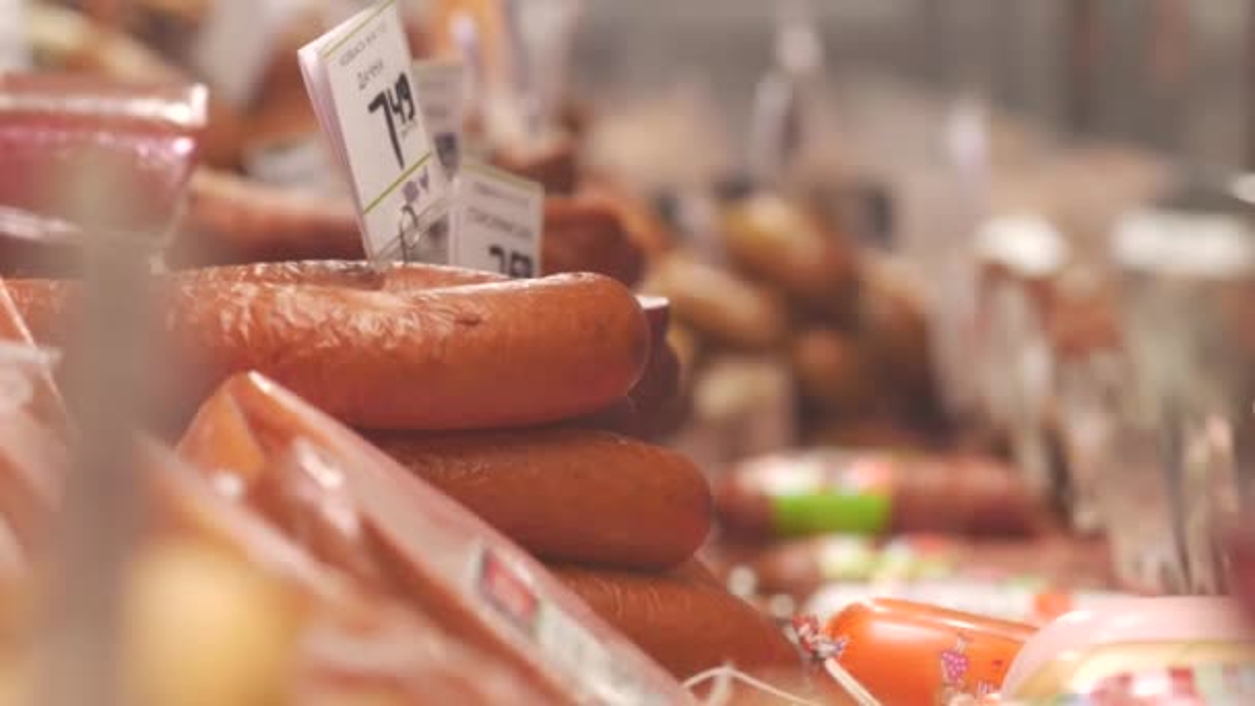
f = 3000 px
Before I do anything, I need to know how wide the printed price label @ 498,221 is. Use cm. Approx. 4.5cm.
What's the camera depth reading for the printed price label @ 498,221 in cm? Approx. 115.0cm.
